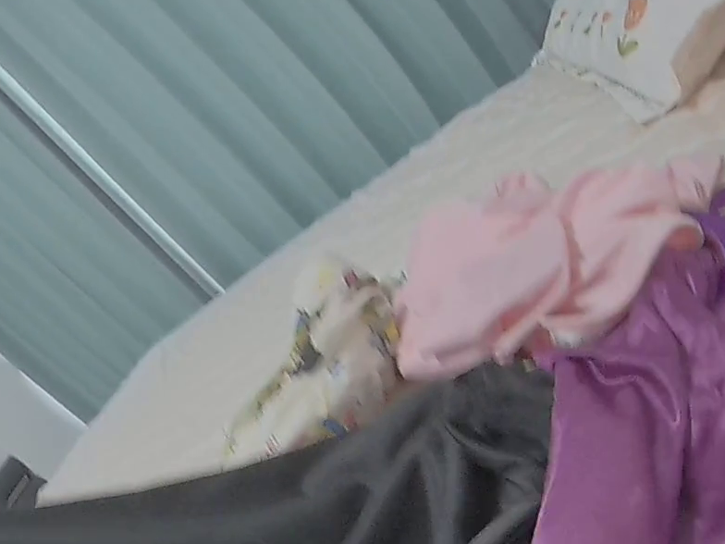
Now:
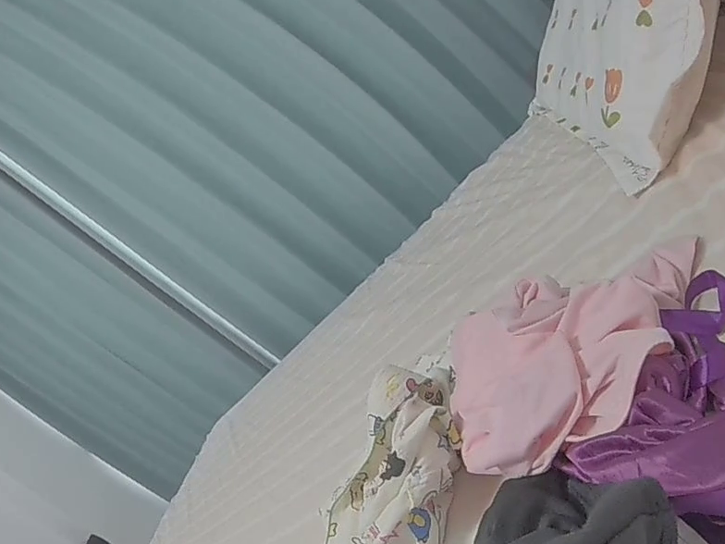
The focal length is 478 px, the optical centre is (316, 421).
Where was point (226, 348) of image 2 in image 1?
[174, 274]
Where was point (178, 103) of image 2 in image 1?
[164, 3]
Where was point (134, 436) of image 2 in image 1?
[69, 359]
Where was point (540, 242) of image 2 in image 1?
[527, 169]
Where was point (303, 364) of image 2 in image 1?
[247, 291]
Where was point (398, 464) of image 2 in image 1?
[313, 358]
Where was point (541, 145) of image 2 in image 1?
[541, 89]
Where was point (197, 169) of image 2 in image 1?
[172, 77]
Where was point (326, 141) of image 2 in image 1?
[314, 66]
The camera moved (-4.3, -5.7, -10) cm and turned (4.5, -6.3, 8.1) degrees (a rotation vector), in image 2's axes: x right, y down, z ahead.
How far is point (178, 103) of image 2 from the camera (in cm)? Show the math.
In image 1: (164, 3)
Lens distortion: too large to triangulate
Depth by eye ≈ 141.3 cm
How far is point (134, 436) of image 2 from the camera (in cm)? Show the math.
In image 1: (69, 359)
Lens distortion: too large to triangulate
Depth by eye ≈ 276.3 cm
